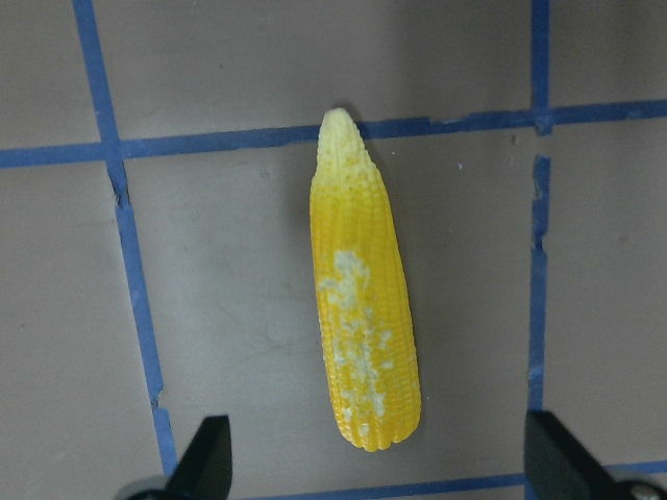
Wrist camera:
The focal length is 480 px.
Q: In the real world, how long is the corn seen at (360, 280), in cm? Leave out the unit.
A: 18.3
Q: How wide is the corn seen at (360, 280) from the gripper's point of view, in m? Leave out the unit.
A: 0.046
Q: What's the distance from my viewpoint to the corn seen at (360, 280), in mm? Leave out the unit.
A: 243
